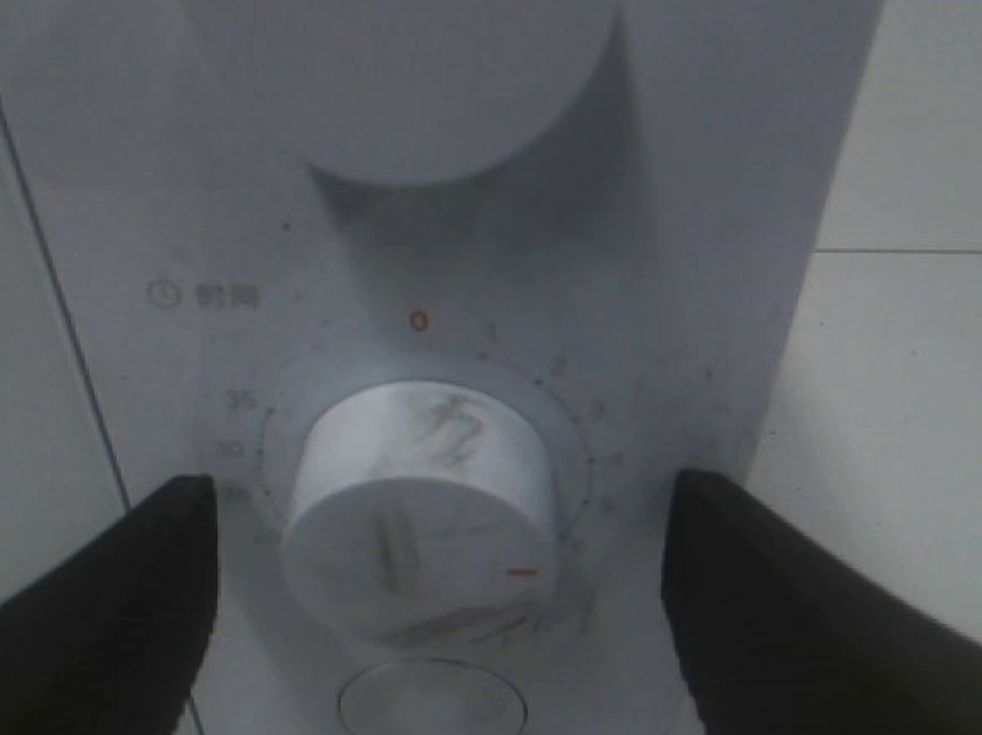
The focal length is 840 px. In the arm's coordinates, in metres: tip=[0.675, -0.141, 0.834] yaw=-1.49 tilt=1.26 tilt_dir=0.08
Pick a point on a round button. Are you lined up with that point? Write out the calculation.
Round button: at (434, 712)
Where the gripper would land if lowered vertically: (443, 532)
Offset right in the image ~ 0.000 m
Offset up in the image ~ 0.003 m
Image right, in the arm's axes = (cos(yaw), sin(yaw)) = (cos(-1.49), sin(-1.49)) = (0.081, -0.997)
Image up, in the arm's axes = (-sin(yaw), cos(yaw)) = (0.997, 0.081)
Move = offset right * image right + offset up * image up = 0.000 * (0.081, -0.997) + 0.003 * (0.997, 0.081) = (0.003, 0.000) m
Goal = tip + move = (0.675, -0.141) + (0.003, 0.000) = (0.678, -0.141) m
Length of the move = sqrt(0.003**2 + 0.000**2) = 0.003 m
Lined up (within 0.02 m)? 0.003 < 0.02, so yes
